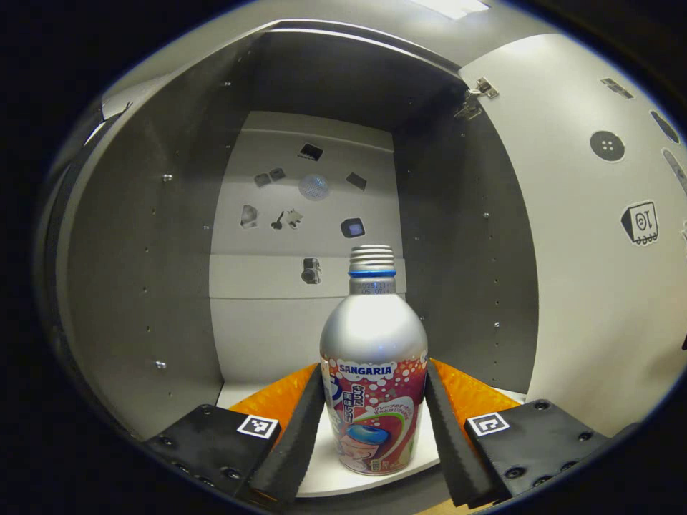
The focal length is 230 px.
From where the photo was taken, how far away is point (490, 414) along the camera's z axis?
57 mm

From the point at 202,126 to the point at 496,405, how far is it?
364 mm

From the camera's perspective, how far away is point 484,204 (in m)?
0.255

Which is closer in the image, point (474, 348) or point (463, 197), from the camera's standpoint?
point (474, 348)

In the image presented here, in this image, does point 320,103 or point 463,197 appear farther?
point 320,103

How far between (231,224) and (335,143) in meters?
0.293

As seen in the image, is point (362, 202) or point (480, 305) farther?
point (362, 202)

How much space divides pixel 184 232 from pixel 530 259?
38.2cm

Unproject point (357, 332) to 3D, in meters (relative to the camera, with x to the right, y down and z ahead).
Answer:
(0.006, 0.042, 0.108)

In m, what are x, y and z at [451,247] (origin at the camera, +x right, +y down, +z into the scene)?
(0.161, -0.017, 0.316)

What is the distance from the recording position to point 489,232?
0.811 ft

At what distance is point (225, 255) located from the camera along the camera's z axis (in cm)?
33.1

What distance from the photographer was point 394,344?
10.2cm

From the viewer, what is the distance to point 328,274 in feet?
1.246

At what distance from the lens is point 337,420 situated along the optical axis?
10.7cm

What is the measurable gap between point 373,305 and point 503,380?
248mm

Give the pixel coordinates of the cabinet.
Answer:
(152,285)

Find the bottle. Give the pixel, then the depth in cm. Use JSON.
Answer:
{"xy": [373, 371], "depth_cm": 9.8}

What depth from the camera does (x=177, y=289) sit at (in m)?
0.187
